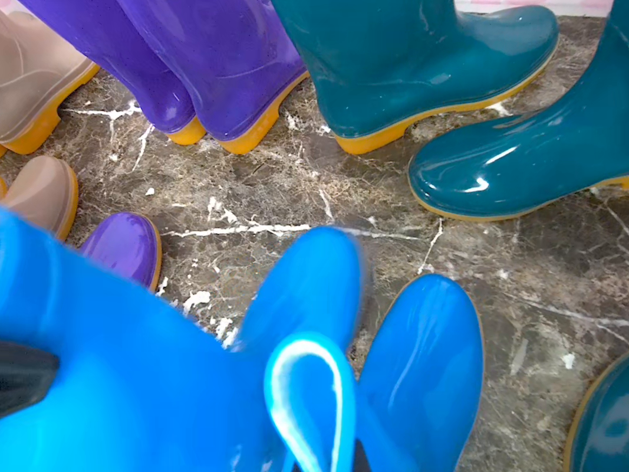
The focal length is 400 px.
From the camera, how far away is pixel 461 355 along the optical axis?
0.919 feet

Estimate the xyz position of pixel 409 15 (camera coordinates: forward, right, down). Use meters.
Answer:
(0.294, 0.071, -0.154)

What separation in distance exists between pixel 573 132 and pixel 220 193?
0.335 m

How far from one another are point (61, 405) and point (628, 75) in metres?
0.311

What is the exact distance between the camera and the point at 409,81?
1.180 ft

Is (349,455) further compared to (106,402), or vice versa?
(106,402)

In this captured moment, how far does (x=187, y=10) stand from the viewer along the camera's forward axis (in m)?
0.320

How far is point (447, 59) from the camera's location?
359mm

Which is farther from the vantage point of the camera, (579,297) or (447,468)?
(579,297)

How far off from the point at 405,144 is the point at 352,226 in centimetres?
10.1

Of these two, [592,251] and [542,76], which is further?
[542,76]

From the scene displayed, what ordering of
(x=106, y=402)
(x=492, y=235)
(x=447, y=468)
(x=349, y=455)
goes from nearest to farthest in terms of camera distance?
(x=349, y=455) → (x=106, y=402) → (x=447, y=468) → (x=492, y=235)

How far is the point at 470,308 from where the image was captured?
295 millimetres

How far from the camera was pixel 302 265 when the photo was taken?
33.0 cm

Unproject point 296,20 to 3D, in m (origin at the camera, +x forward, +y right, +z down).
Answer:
(0.275, -0.012, -0.139)

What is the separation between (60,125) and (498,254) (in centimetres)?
57.7

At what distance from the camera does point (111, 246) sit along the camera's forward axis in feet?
1.304

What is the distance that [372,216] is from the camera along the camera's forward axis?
388mm

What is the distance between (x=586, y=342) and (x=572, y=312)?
0.022m

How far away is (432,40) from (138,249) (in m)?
0.328

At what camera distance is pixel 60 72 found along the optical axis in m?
0.540

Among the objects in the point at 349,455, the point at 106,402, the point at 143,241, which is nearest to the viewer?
the point at 349,455

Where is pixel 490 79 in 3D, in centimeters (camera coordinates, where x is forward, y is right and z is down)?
(37.8, 17.0, -14.1)
